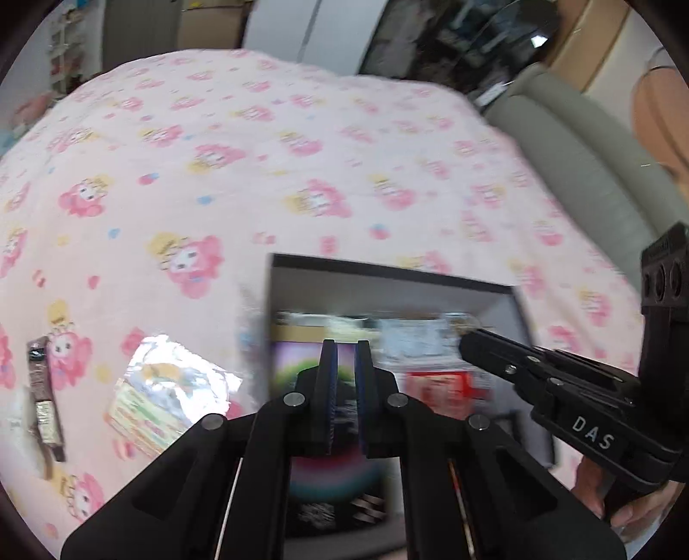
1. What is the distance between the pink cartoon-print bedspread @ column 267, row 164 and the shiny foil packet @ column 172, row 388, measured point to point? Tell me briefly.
Close to 34.3 cm.
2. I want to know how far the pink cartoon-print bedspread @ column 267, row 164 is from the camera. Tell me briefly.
38.0 cm or so.
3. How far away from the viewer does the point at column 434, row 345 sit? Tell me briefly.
It's about 26.5 cm away.
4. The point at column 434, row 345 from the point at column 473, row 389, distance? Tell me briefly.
My estimate is 7.2 cm.
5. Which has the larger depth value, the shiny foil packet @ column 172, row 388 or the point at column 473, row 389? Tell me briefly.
I'd go with the point at column 473, row 389.
